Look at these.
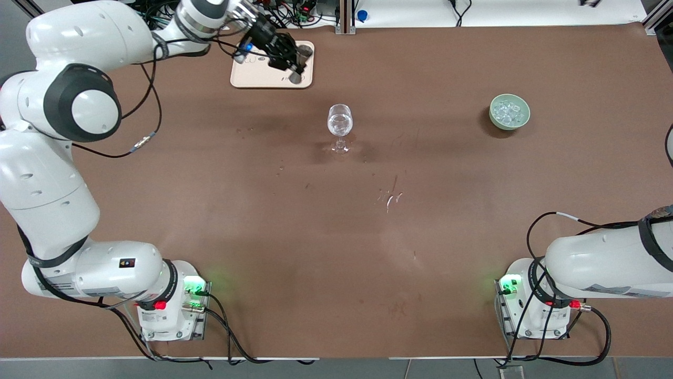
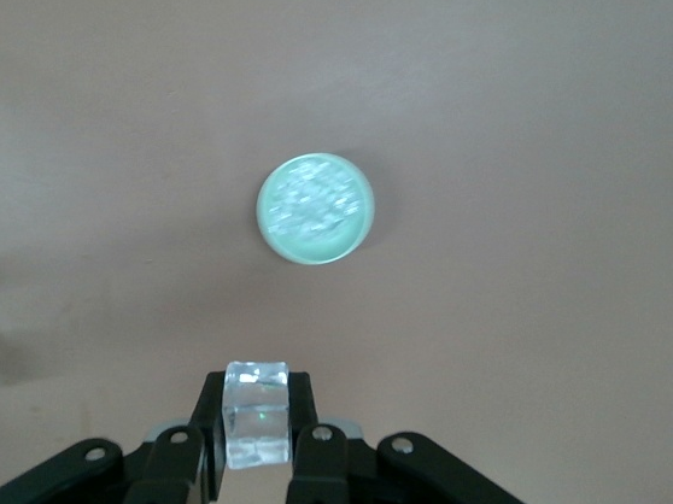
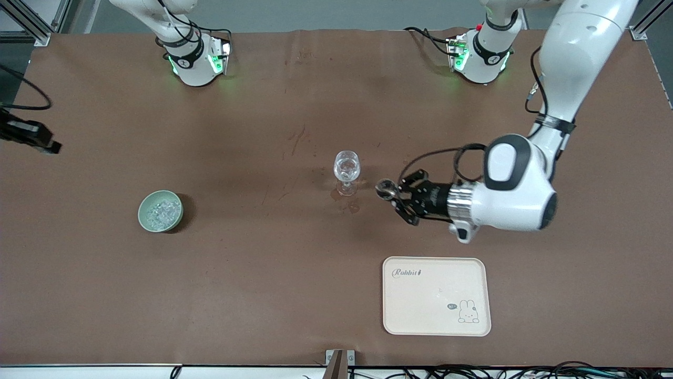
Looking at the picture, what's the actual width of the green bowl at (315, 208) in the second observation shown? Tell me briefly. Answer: My estimate is 5.6 inches.
